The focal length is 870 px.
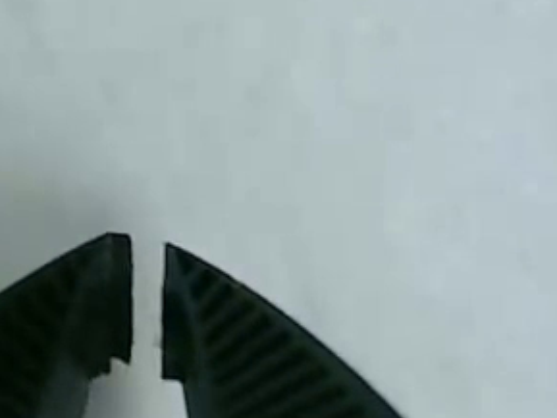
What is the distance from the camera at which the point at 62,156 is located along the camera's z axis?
5.41 inches

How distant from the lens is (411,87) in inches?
5.66

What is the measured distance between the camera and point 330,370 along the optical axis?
0.10m

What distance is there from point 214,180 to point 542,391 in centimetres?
6.1

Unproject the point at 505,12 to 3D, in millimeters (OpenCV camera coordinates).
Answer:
(37, -33, 146)

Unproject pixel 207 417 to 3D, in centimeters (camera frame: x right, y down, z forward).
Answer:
(-0.8, 2.3, 9.9)

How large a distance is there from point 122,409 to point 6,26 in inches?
2.53

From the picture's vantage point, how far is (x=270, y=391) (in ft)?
0.33

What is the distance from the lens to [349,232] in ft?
0.47

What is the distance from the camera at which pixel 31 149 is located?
137 millimetres

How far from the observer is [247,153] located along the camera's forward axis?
0.14 metres

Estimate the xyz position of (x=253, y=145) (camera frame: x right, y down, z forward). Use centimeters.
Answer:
(-0.4, -1.0, 14.1)

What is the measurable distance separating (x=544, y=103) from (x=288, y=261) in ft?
0.16

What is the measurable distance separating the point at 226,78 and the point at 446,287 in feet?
0.16

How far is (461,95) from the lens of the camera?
0.14 m

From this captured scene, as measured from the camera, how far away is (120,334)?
0.13m

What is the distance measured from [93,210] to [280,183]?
3.0 centimetres
